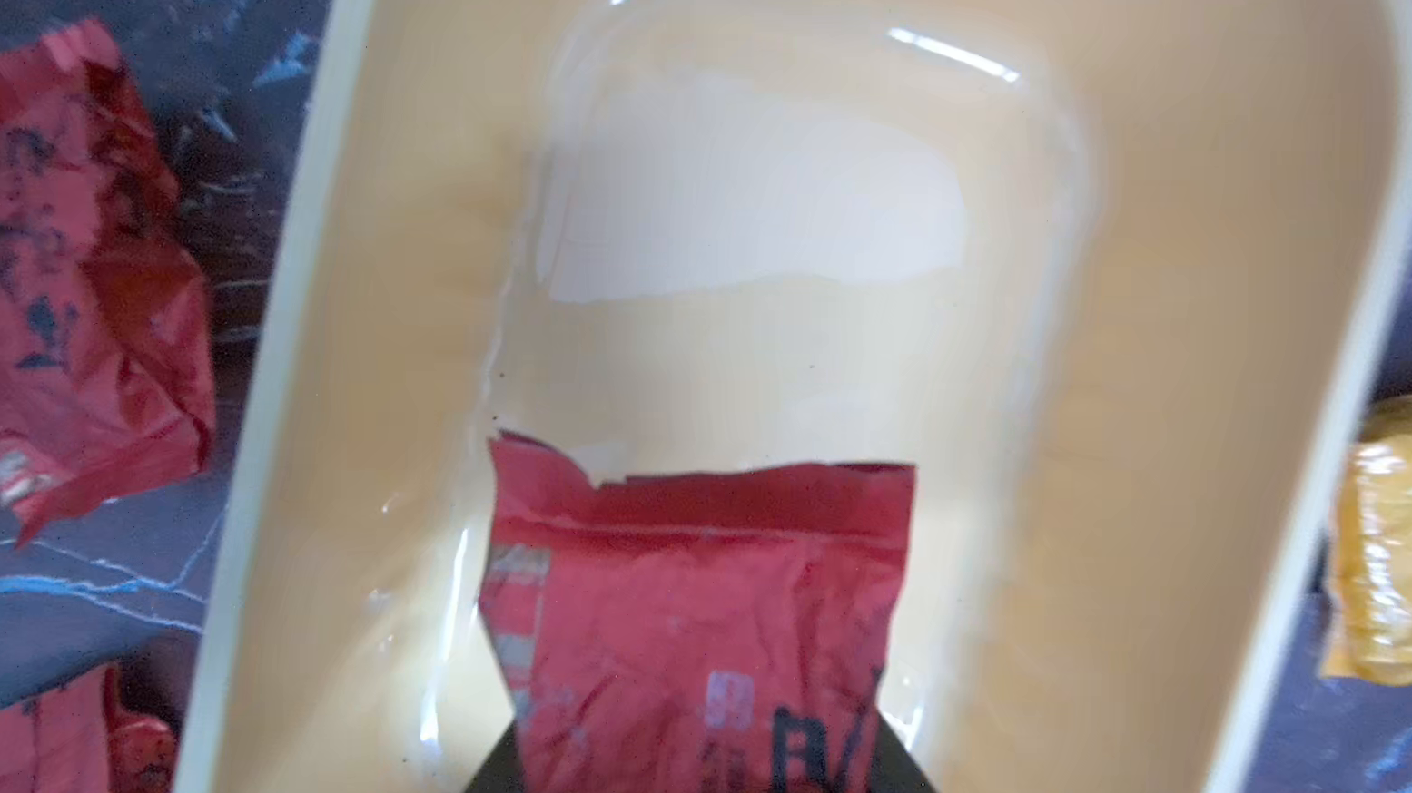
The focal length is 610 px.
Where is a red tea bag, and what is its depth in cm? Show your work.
Location: (686, 604)
Edge pixels: (505, 676), (873, 704)
Size in the image = √((873 − 505)² + (704 − 676)²) = 369 px
Physical size ≈ 4.3 cm
Distance = focal length × physical size / size in the image = 610 × 4.3 / 369 = 7.1 cm
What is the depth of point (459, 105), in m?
0.121
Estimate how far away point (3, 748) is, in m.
0.147
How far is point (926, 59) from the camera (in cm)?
15.0
